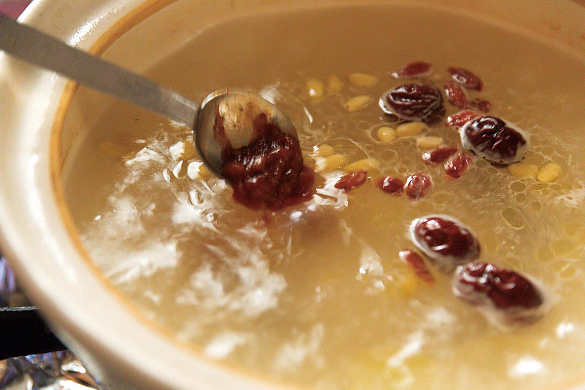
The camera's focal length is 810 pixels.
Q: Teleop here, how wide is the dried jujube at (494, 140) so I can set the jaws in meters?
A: My estimate is 0.014m.
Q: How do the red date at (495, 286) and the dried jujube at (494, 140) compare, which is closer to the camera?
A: The red date is closer.
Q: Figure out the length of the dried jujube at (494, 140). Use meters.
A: Best guess, 0.023m.
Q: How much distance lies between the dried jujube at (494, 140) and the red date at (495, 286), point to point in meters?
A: It's about 0.057m.
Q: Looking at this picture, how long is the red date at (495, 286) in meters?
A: I'd guess 0.025m.
